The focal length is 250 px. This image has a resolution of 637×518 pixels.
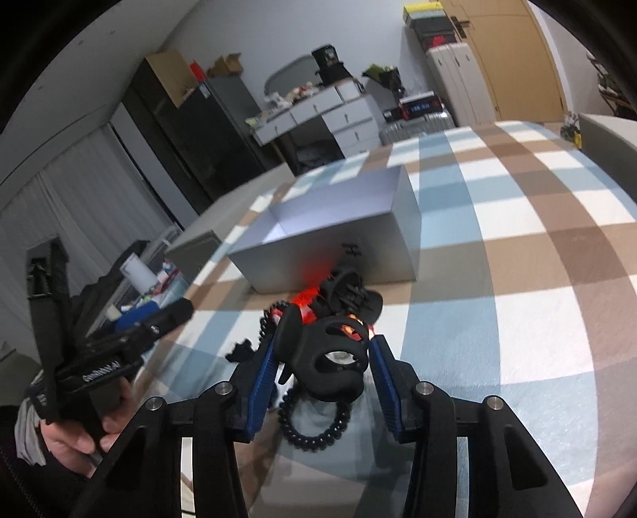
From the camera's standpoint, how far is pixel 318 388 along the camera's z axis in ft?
0.318

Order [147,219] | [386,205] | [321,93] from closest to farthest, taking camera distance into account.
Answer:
[386,205]
[321,93]
[147,219]

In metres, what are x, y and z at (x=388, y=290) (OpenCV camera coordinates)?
(0.051, 0.011, 0.192)

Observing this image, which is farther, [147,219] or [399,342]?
[147,219]

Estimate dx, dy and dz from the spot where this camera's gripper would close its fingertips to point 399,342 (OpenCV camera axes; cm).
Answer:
(4.8, 0.7, 2.4)

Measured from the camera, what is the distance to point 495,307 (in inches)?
5.18

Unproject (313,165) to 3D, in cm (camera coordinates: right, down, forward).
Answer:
(-10.5, -94.2, 193.2)

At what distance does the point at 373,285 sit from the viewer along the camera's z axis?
20.5cm

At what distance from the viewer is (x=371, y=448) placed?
0.357 feet

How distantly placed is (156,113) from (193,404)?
3.022m

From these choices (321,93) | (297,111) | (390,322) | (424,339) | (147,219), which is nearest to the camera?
(424,339)

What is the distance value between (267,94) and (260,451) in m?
2.467

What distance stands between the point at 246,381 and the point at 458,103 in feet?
5.579

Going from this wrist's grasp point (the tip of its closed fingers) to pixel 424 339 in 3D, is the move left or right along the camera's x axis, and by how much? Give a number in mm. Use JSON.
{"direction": "right", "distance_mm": 62}

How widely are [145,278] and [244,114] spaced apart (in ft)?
5.334

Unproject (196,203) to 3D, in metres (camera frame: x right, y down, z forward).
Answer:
(-1.546, -0.883, 2.572)

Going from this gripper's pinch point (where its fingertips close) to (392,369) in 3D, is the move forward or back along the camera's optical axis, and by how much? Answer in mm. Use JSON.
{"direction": "back", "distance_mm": 42}

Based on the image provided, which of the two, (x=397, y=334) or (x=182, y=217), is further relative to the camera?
(x=182, y=217)

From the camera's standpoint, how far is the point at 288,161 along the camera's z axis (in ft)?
6.683

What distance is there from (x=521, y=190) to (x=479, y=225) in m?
0.085

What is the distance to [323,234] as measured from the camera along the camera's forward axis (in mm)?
183

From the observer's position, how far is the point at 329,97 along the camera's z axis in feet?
4.406

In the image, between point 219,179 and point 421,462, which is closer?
point 421,462

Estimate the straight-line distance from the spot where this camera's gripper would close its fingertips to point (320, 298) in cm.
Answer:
6.3

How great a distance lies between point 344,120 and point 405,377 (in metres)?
1.781

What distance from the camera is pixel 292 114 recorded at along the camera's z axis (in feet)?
4.956

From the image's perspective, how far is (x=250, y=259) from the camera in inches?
9.37
